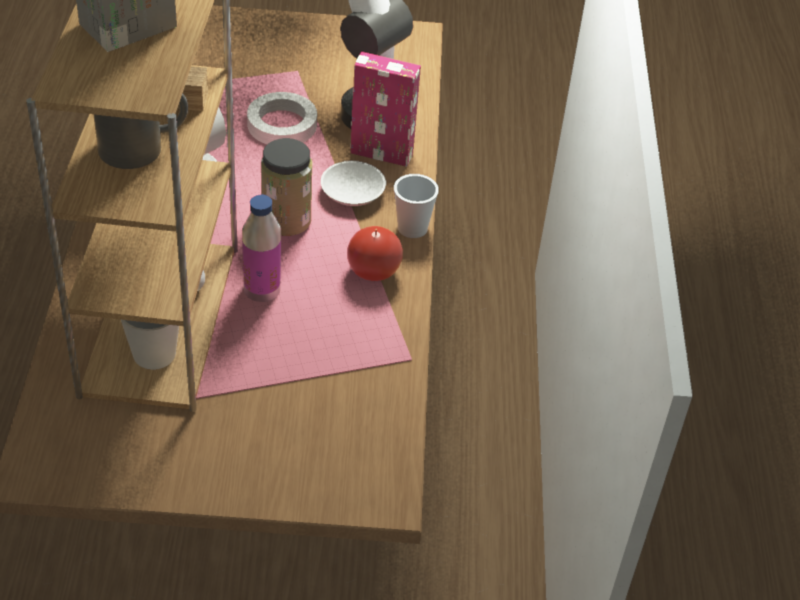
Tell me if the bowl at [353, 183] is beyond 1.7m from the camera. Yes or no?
yes
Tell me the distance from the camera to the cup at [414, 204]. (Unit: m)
about 1.98m
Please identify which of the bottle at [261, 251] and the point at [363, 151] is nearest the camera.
the bottle at [261, 251]
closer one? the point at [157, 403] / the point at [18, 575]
the point at [157, 403]
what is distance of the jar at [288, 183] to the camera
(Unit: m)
about 1.94m
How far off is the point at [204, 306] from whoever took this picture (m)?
about 1.90m
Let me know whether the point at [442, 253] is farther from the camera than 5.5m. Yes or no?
no
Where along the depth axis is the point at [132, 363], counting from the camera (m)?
about 1.82m
